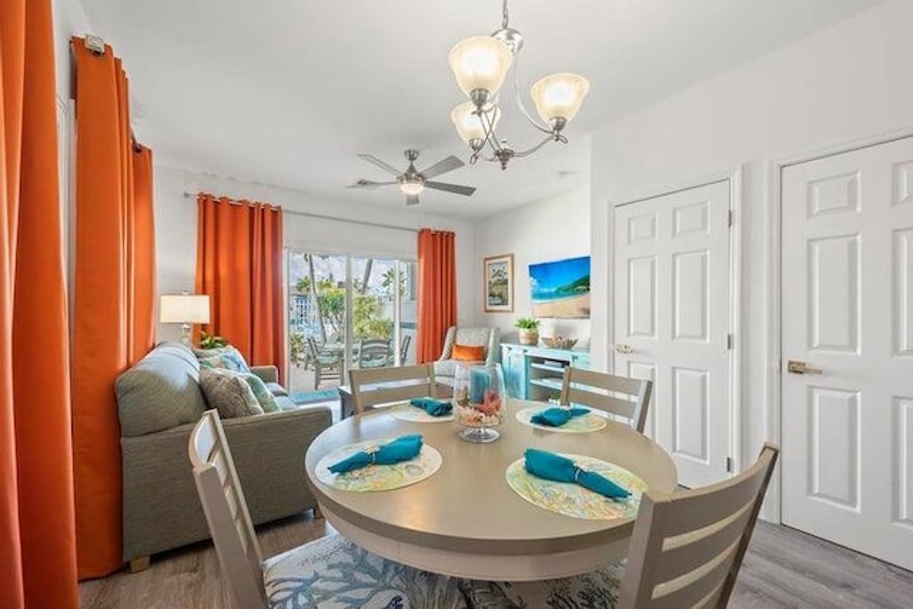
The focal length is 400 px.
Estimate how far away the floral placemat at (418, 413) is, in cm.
158.0
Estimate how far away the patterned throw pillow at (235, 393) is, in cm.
213.4
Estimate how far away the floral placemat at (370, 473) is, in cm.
102.2
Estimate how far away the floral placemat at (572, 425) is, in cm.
147.4
